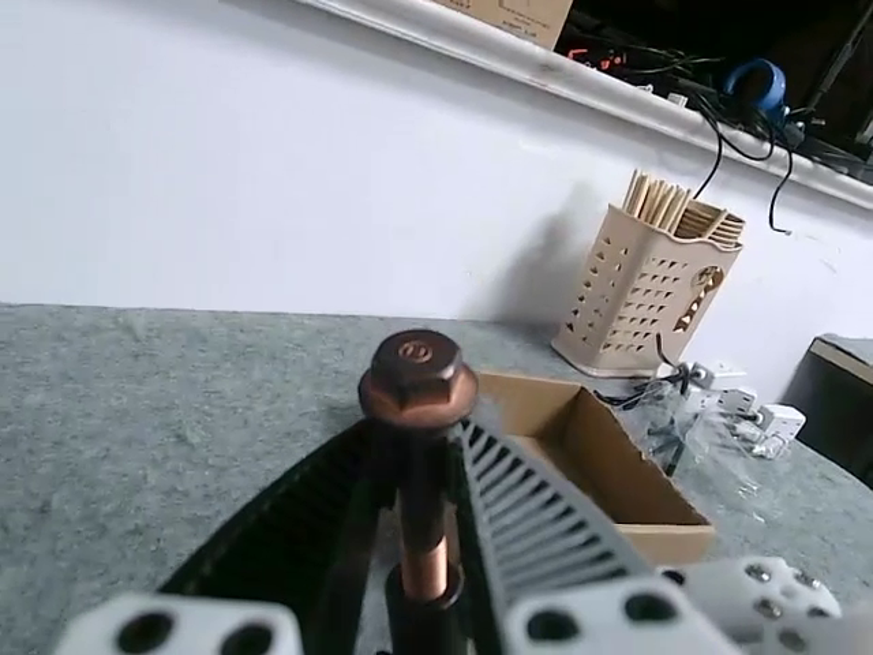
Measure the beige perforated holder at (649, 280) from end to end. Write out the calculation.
Physical span ~ 15.6 cm
Edge pixels: (613, 375), (672, 234)
Span in pixels = sqrt((672 - 613)**2 + (375 - 234)**2) = 153 px
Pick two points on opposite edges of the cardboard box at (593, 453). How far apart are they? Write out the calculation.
Physical span ~ 16.0 cm
Edge pixels: (505, 375), (704, 551)
Span in pixels = sqrt((704 - 505)**2 + (551 - 375)**2) = 266 px
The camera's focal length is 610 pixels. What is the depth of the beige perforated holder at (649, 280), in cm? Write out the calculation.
Distance from the camera = focal length * physical span / span in pixels = 610 * 15.6 / 153 = 62.2 cm
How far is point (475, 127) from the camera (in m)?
0.539
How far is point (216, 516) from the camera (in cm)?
29.3
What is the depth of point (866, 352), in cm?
116.8
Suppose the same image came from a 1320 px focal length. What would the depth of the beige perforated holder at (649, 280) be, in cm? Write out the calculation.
Distance from the camera = focal length * physical span / span in pixels = 1320 * 15.6 / 153 = 134.6 cm
